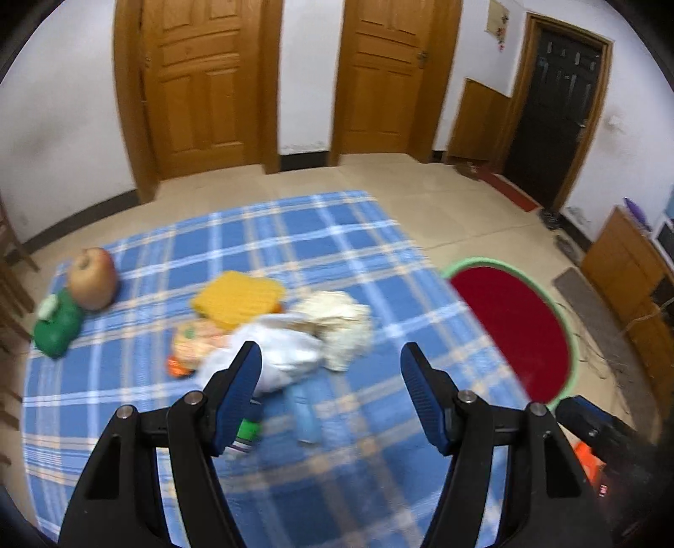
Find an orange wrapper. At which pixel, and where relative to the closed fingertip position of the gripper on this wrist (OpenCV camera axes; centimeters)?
(189, 341), offset (-11.6, 1.6, 5.1)

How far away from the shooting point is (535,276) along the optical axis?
1162 millimetres

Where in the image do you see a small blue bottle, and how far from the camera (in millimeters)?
[306, 415], 167 millimeters

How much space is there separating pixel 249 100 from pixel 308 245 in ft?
5.335

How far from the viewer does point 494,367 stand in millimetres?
207

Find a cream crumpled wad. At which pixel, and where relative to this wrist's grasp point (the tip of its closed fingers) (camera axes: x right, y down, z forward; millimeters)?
[341,320], offset (5, -4, 62)

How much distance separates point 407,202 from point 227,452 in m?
1.582

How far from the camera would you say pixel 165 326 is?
20.8 cm

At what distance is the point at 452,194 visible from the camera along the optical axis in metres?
1.693

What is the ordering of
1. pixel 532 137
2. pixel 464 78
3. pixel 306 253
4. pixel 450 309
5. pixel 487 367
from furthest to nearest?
pixel 532 137, pixel 464 78, pixel 306 253, pixel 450 309, pixel 487 367

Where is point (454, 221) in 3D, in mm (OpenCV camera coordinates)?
(730, -343, 1422)

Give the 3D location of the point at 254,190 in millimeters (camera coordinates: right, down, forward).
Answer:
(-482, -536, 1459)

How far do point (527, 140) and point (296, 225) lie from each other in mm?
2857

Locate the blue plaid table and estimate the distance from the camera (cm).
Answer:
(346, 236), 32.0 cm

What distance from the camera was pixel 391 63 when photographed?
4.726ft

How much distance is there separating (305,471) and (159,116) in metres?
1.969

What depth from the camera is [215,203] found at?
1.340 m

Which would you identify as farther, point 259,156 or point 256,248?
point 259,156

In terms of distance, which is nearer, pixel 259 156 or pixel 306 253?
pixel 306 253

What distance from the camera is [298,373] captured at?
0.570ft

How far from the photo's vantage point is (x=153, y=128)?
121.3 centimetres

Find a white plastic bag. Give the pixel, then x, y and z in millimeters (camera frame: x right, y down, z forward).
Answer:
(277,353), at (-36, 48, 160)
